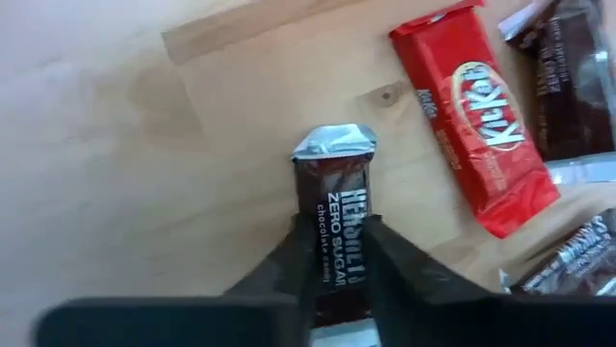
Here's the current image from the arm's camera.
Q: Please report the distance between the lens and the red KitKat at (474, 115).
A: 0.085 m, roughly.
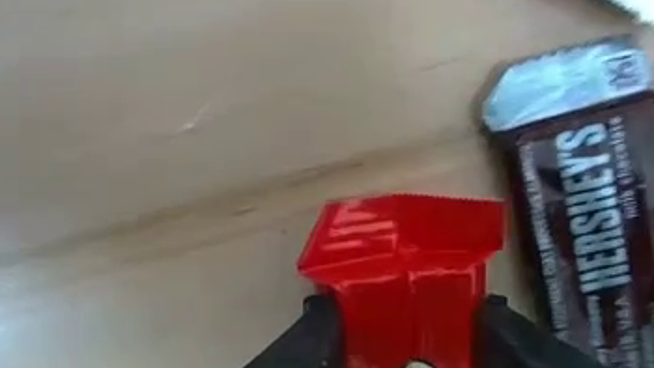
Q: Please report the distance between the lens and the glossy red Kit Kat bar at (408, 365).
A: 0.094 m, roughly.
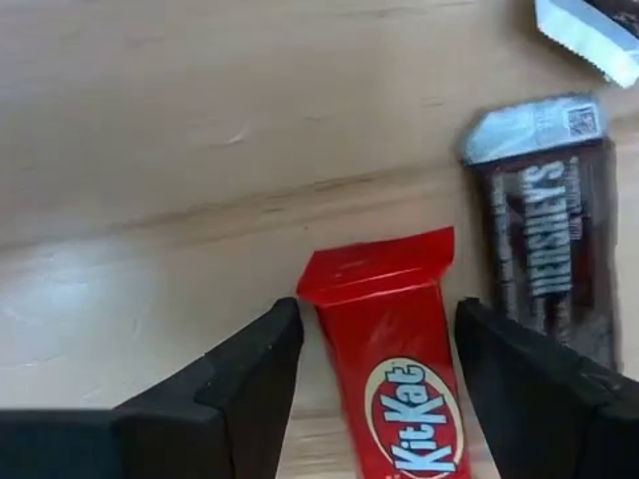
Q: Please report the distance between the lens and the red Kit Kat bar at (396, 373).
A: 0.101 m, roughly.
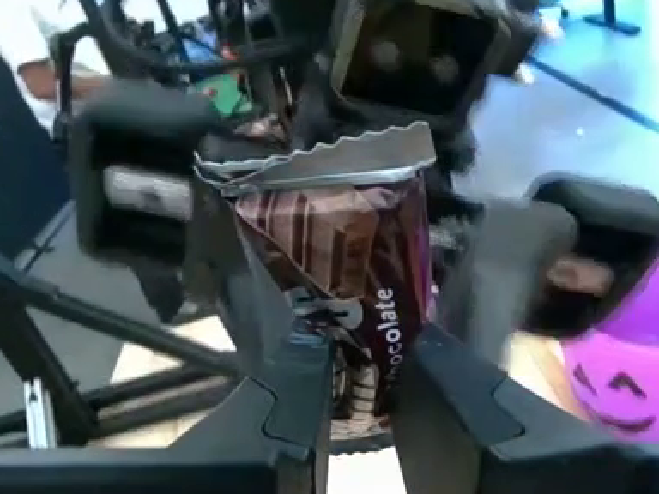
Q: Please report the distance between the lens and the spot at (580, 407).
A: 0.513 m, roughly.
